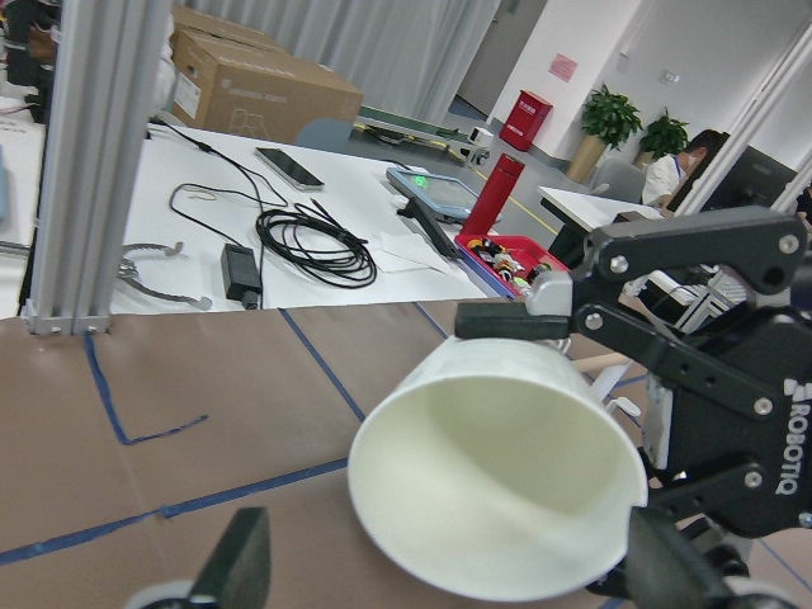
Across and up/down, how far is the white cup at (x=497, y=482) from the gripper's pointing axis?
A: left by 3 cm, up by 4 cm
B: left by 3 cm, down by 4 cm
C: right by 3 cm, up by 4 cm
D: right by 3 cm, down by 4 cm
D
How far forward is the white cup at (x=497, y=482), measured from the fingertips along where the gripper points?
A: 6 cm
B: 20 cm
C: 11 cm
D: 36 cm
C
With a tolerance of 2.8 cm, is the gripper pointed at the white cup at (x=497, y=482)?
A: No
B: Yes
A
